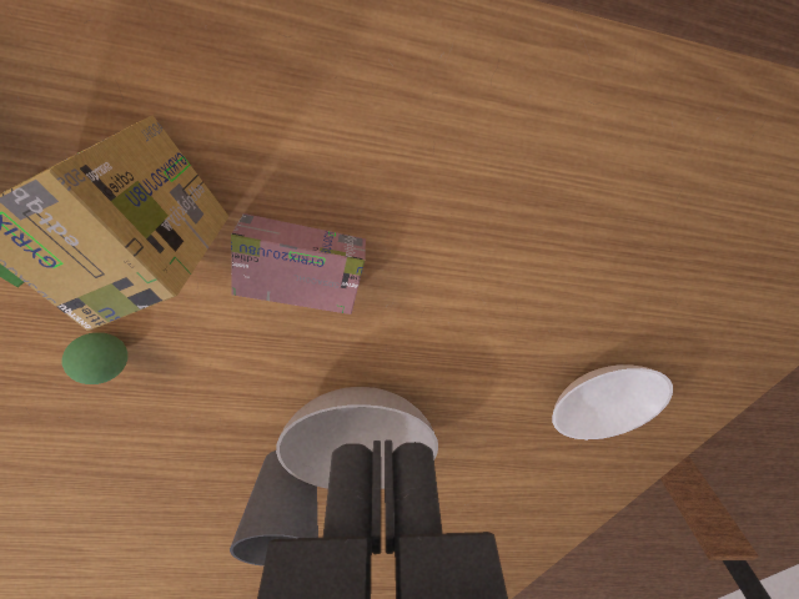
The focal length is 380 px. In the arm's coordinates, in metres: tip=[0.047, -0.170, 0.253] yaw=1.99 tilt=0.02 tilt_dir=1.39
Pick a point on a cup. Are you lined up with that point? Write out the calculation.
Cup: pixel (275, 512)
Spot straight below the gripper: (377, 212)
Error right in the image ~ -0.101 m
Error up in the image ~ -0.274 m
Image right, in the arm's axes = (cos(yaw), sin(yaw)) = (cos(1.99), sin(1.99)) = (-0.407, 0.913)
Image up, in the arm's axes = (-sin(yaw), cos(yaw)) = (-0.913, -0.407)
Move = error right * image right + error up * image up = -0.101 * (-0.407, 0.913) + (-0.274) * (-0.913, -0.407) = (0.291, 0.019) m
Goal = tip + move = (0.047, -0.170) + (0.291, 0.019) = (0.338, -0.151) m
Length of the move = sqrt(0.291**2 + 0.019**2) = 0.292 m
Lined up (within 0.02 m)? 0.292 >= 0.02, so no
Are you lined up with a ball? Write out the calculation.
Ball: pixel (95, 358)
Spot straight below the gripper: (377, 212)
Error right in the image ~ -0.207 m
Error up in the image ~ -0.099 m
Image right, in the arm's axes = (cos(yaw), sin(yaw)) = (cos(1.99), sin(1.99)) = (-0.407, 0.913)
Image up, in the arm's axes = (-sin(yaw), cos(yaw)) = (-0.913, -0.407)
Move = error right * image right + error up * image up = -0.207 * (-0.407, 0.913) + (-0.099) * (-0.913, -0.407) = (0.175, -0.149) m
Goal = tip + move = (0.047, -0.170) + (0.175, -0.149) = (0.222, -0.319) m
Length of the move = sqrt(0.175**2 + (-0.149)**2) = 0.230 m
Lined up (within 0.02 m)? 0.230 >= 0.02, so no
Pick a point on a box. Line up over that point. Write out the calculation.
Box: pixel (295, 265)
Spot straight below the gripper: (377, 212)
Error right in the image ~ -0.052 m
Error up in the image ~ -0.022 m
Image right, in the arm's axes = (cos(yaw), sin(yaw)) = (cos(1.99), sin(1.99)) = (-0.407, 0.913)
Image up, in the arm's axes = (-sin(yaw), cos(yaw)) = (-0.913, -0.407)
Move = error right * image right + error up * image up = -0.052 * (-0.407, 0.913) + (-0.022) * (-0.913, -0.407) = (0.041, -0.039) m
Goal = tip + move = (0.047, -0.170) + (0.041, -0.039) = (0.088, -0.209) m
Length of the move = sqrt(0.041**2 + (-0.039)**2) = 0.057 m
Lined up already (within 0.02 m)? 0.057 >= 0.02, so no
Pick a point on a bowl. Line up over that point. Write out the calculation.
Bowl: pixel (346, 427)
Spot straight below the gripper: (377, 212)
Error right in the image ~ -0.036 m
Error up in the image ~ -0.241 m
Image right, in the arm's axes = (cos(yaw), sin(yaw)) = (cos(1.99), sin(1.99)) = (-0.407, 0.913)
Image up, in the arm's axes = (-sin(yaw), cos(yaw)) = (-0.913, -0.407)
Move = error right * image right + error up * image up = -0.036 * (-0.407, 0.913) + (-0.241) * (-0.913, -0.407) = (0.235, 0.065) m
Goal = tip + move = (0.047, -0.170) + (0.235, 0.065) = (0.282, -0.105) m
Length of the move = sqrt(0.235**2 + 0.065**2) = 0.244 m
Lined up already (within 0.02 m)? 0.244 >= 0.02, so no
